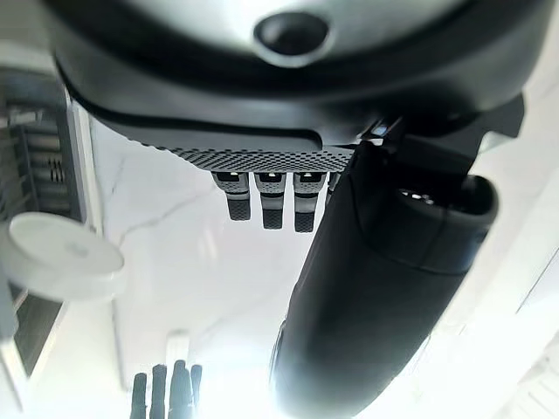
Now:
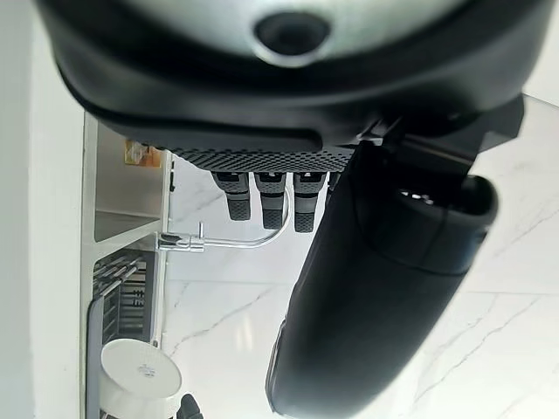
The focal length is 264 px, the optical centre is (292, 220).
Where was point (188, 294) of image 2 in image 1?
[130, 178]
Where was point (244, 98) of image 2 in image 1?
on the gripper
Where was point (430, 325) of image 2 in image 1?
on the gripper
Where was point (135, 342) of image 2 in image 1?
[61, 220]
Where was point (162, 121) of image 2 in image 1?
on the gripper
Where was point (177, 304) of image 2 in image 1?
[118, 189]
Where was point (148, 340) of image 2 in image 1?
[82, 223]
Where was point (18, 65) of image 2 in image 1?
out of view
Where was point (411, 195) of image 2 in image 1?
on the gripper
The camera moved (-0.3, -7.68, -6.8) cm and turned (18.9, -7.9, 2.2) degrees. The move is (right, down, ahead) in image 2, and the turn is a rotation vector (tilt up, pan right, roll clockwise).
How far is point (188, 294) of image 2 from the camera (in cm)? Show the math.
Same point in image 1: (130, 178)
Lens distortion: small
With the camera's turn undone = (130, 178) rotated by (-18.9, 7.9, -2.2) degrees = (176, 271)
Shift in y = 271 - 294 = -23 px
Pixels from centre = 271 - 220 = 51 px
Depth = (focal length · move down - pixels from centre · move ahead) / shift = (264 · (-7.68) - 51 · (-6.8)) / (-23) = (-2027.52 - (-346.8)) / (-23) = -1680.72 / (-23) = 73.1 cm
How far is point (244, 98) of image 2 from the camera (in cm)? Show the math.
Same point in image 1: it moves with the camera, so can't triangulate
Depth by eye ≈ 4.8 cm
